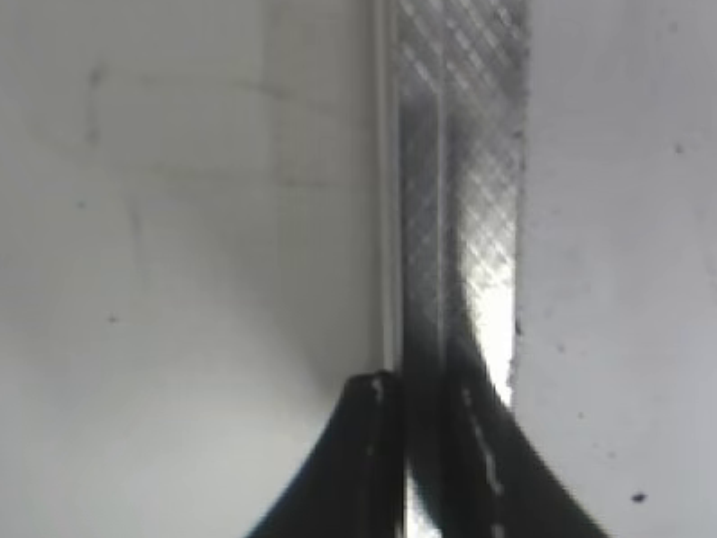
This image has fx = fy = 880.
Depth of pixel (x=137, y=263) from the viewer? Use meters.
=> 0.120 m or so.
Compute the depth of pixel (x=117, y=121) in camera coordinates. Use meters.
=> Somewhere near 0.111 m.
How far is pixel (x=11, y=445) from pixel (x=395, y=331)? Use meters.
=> My estimate is 0.056 m.
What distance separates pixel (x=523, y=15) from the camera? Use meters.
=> Close to 0.108 m.
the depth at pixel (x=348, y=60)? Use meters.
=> Close to 0.111 m.
